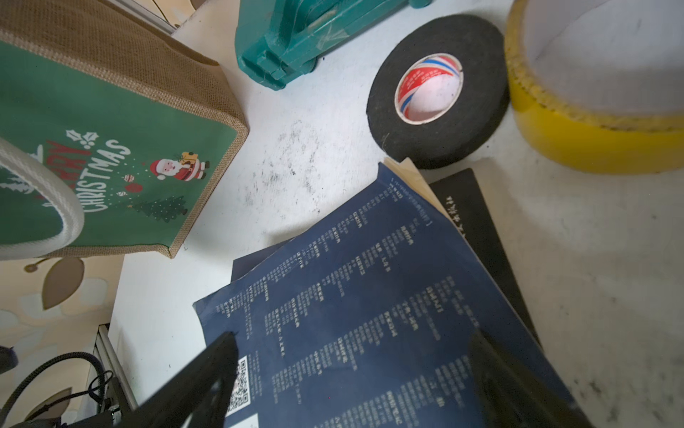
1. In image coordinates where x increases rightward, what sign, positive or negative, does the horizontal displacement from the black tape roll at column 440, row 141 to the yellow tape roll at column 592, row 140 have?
positive
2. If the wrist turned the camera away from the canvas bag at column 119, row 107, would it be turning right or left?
right
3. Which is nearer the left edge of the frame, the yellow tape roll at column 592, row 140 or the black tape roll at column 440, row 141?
the black tape roll
